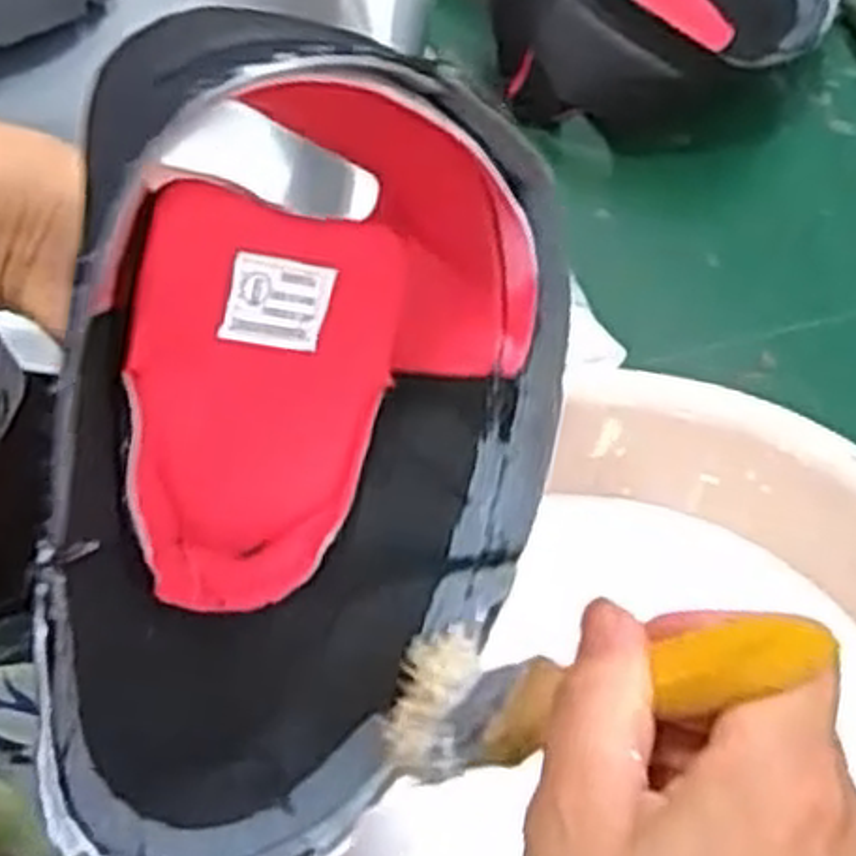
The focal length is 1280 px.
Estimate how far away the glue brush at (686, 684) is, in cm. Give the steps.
Opposite edges: (384, 732), (837, 641)
Real size across the view ≈ 11.9 cm
Apparent size = √((837 - 384)² + (732 - 641)²) = 462 px
Distance from the camera = focal length × real size / apparent size = 1280 × 11.9 / 462 = 33.0 cm
